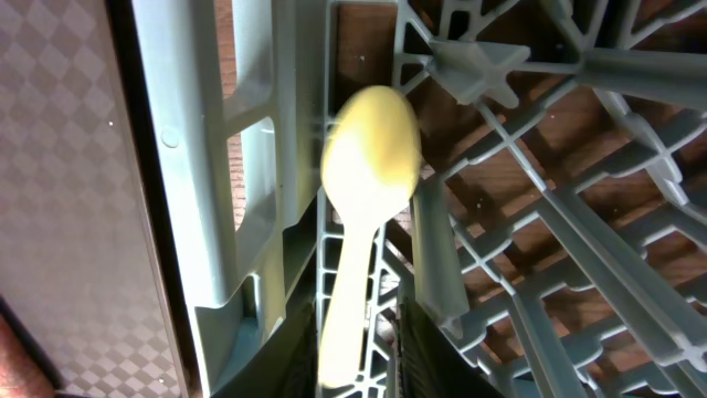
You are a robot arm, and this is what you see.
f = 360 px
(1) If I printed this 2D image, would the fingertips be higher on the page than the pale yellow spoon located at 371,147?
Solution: No.
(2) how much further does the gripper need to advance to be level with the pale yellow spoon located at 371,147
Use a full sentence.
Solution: For the fingertips to be even with the pale yellow spoon located at 371,147, the arm must advance 4.4 centimeters.
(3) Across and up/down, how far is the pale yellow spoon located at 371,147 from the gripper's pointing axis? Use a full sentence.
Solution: Aligning the claw with the pale yellow spoon located at 371,147 in the gripper's own frame takes 0.7 centimeters right and 3.6 centimeters up.
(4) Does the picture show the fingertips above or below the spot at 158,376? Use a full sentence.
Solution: The fingertips appear above the spot at 158,376 in the picture.
